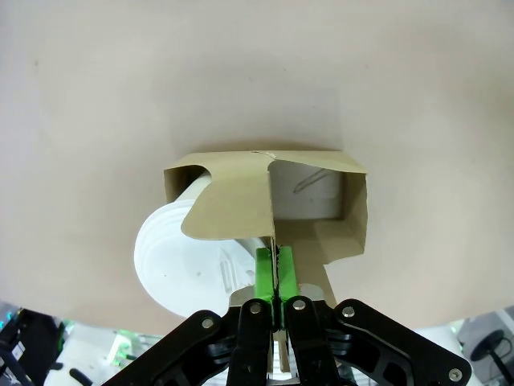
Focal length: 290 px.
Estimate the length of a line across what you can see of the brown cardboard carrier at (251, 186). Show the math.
True span: about 20.6 cm
Edge pixels: (187, 155), (364, 243)
Apparent span = sqrt((364 - 187)^2 + (243 - 155)^2) = 198 px
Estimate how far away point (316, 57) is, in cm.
28.6
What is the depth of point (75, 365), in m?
0.45
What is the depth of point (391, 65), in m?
0.28
